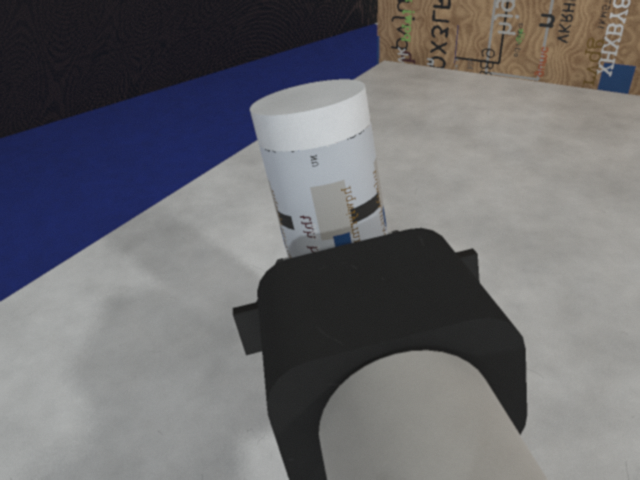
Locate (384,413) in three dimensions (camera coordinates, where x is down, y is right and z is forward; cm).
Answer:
(4.3, 1.6, 13.6)

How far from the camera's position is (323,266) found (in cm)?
19.7

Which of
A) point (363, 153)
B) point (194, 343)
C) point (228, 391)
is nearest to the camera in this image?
point (363, 153)

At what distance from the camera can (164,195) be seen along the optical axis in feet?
7.47

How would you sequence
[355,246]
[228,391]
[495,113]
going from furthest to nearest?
[495,113] > [228,391] > [355,246]

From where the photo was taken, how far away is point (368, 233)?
0.24 metres

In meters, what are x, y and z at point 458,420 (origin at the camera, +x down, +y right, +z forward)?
(0.043, 0.033, 0.129)

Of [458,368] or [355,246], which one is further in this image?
[355,246]

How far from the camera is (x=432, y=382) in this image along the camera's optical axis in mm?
141

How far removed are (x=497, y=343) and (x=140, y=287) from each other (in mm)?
309

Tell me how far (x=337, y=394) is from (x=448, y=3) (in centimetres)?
69.8

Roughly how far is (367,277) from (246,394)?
0.552 feet

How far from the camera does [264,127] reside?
22.2 centimetres

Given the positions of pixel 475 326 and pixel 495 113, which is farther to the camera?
pixel 495 113

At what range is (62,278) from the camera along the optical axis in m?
0.42

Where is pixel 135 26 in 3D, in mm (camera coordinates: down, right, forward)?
(-1206, -1042, 3091)

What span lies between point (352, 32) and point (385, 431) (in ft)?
14.43

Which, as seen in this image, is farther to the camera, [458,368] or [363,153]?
[363,153]

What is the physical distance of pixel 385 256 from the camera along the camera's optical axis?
0.20m

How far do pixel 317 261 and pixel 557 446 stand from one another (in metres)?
0.18

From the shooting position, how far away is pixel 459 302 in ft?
0.53

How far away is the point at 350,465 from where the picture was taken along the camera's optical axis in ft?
0.44

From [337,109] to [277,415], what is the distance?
0.12 meters
